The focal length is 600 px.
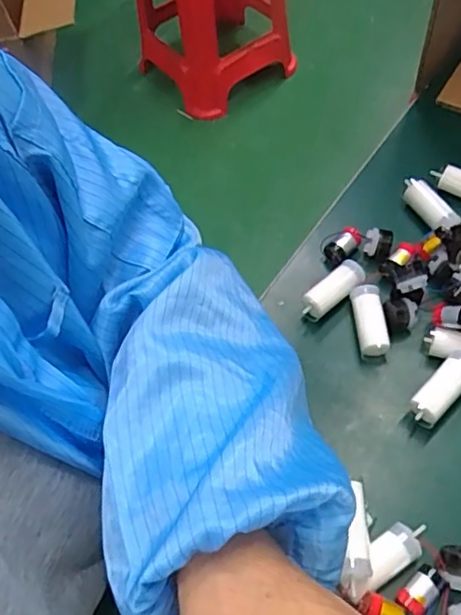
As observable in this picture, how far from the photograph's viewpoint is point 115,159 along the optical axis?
0.33 metres

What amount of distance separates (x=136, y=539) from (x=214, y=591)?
4.2 centimetres

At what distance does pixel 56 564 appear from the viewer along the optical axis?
0.28m

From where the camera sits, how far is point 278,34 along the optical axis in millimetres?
1547

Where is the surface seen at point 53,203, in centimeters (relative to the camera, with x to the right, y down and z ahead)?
(-8.2, -4.8, 27.5)

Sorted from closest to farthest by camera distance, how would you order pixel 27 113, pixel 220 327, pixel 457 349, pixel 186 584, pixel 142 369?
pixel 186 584 < pixel 27 113 < pixel 142 369 < pixel 220 327 < pixel 457 349

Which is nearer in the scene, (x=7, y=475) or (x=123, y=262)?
(x=7, y=475)

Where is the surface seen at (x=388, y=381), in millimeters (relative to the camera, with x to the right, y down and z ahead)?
(108, 50, 405)

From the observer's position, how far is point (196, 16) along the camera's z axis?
1430 millimetres

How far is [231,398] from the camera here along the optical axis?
292mm

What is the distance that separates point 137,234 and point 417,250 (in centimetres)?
20.7

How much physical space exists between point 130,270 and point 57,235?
66 mm

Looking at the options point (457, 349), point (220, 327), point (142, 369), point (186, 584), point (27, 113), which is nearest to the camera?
point (186, 584)

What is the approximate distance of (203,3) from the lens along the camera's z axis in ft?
4.61

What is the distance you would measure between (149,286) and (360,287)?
16.8 centimetres

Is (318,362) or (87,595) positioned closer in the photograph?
(87,595)

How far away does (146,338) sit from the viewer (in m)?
0.30

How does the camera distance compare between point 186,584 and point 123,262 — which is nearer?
point 186,584

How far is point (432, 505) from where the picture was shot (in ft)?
1.19

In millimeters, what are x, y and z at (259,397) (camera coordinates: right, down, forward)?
(15, 45, 299)

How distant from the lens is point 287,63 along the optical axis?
1646 mm

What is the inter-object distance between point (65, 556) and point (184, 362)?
0.11 meters
